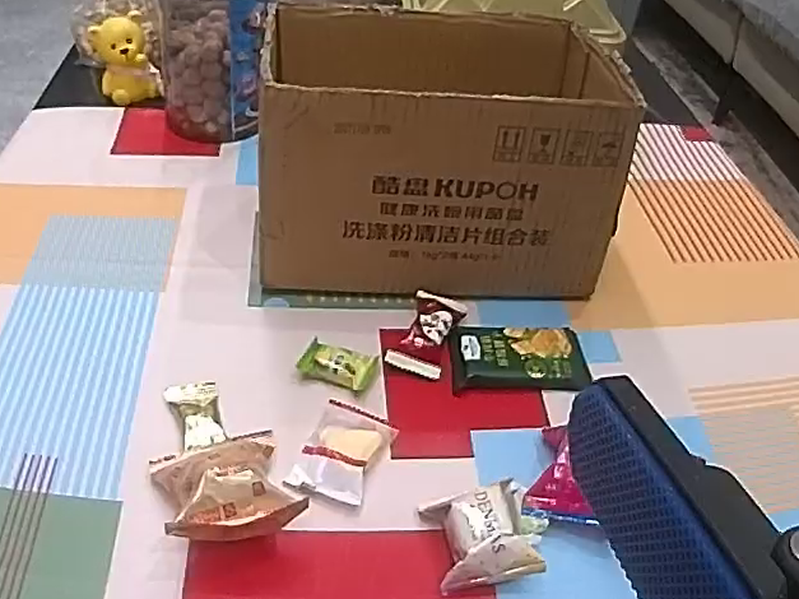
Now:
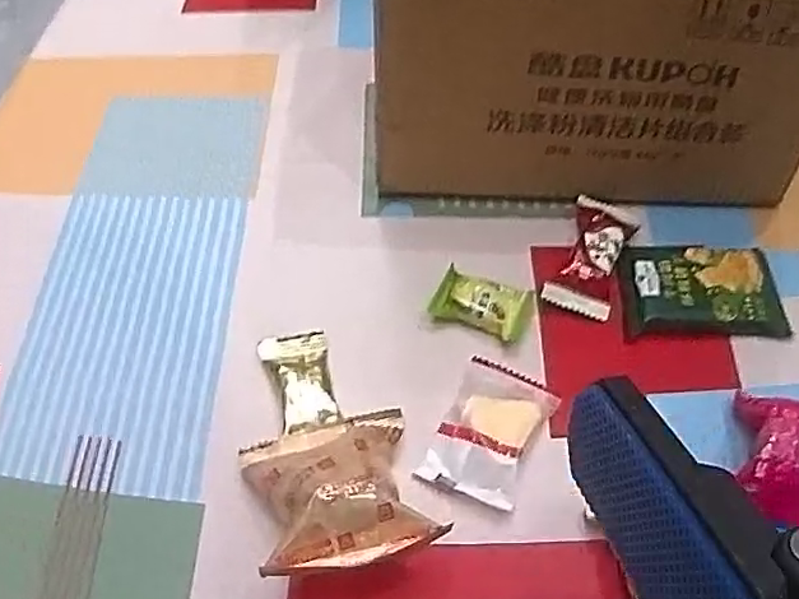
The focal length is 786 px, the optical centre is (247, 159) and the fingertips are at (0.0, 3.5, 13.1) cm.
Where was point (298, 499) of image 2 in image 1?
[193, 481]
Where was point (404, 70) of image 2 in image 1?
[278, 192]
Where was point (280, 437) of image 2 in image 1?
[181, 452]
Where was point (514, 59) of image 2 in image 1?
[360, 181]
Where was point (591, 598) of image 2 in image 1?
[427, 571]
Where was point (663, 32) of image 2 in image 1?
[475, 159]
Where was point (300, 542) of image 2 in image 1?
[194, 509]
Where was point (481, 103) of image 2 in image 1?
[337, 216]
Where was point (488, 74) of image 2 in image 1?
[341, 193]
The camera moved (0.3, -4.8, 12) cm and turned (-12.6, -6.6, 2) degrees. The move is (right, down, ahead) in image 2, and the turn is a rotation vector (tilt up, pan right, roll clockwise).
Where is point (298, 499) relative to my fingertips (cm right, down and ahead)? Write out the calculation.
In image 1: (193, 481)
Lens distortion: large, but it mostly cancels out here
With the camera's turn undone = (193, 481) rotated by (12.6, 6.6, -2) degrees = (292, 293)
Shift in y = 293 - 499 = -206 px
Pixels from centre = 293 - 159 = 134 px
Depth = (focal length * move down - pixels from centre * move ahead) / shift = (786 * (-4.8) - 134 * 12) / (-206) = (-3772.8 - 1608) / (-206) = -5380.8 / (-206) = 26.1 cm
Right of the camera: about 1.8 cm
Down from the camera: about 12.1 cm
Offset = (right, down, depth) - fingertips = (1.8, 12.1, 26.1) - (0.0, 3.5, 13.1) = (1.8, 8.6, 13.0) cm
Would closing now pinch that exact spot? no
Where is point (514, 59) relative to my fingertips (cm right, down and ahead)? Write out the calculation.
In image 1: (360, 181)
Lens distortion: too large to triangulate
Estimated depth: about 33.2 cm
Right of the camera: about 11.8 cm
Down from the camera: about -4.4 cm
Offset = (right, down, depth) - fingertips = (11.8, -4.4, 33.2) - (0.0, 3.5, 13.1) = (11.8, -7.9, 20.1) cm
Would closing now pinch that exact spot? no
